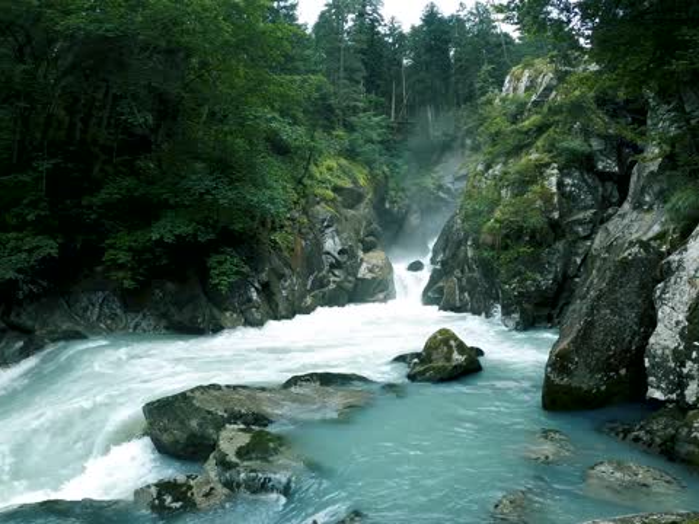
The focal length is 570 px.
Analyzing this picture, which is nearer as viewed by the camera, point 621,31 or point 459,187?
point 621,31

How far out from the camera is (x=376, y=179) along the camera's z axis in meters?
35.0

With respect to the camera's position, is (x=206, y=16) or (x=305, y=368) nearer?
(x=305, y=368)

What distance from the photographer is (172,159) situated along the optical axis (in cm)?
1908

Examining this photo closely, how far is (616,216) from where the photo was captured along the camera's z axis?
1404cm

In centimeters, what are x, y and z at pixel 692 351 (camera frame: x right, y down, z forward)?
(485, 127, 819)

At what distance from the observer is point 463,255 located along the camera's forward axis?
23.8m

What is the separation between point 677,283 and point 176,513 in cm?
787

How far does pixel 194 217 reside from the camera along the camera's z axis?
1787 cm

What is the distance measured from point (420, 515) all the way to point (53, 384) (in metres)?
9.34

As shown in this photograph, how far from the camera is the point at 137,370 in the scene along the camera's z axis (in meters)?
13.1

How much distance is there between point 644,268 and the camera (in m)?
10.1

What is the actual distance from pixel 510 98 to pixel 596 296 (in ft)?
55.8

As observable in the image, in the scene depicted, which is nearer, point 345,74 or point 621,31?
point 621,31

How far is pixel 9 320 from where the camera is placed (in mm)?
15042

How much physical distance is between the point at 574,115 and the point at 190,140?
13.0 metres

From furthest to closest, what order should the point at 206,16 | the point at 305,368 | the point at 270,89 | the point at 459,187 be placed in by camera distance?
the point at 459,187
the point at 270,89
the point at 206,16
the point at 305,368

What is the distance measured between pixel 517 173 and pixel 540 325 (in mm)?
5370

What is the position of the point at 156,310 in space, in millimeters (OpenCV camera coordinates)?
(-6029, 1523, 17723)

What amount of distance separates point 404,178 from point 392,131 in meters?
5.25

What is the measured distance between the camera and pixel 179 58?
18.2 metres

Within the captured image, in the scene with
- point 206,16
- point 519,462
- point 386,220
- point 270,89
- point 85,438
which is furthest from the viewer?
point 386,220

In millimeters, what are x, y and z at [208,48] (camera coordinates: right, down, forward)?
(-4347, -6593, 17570)
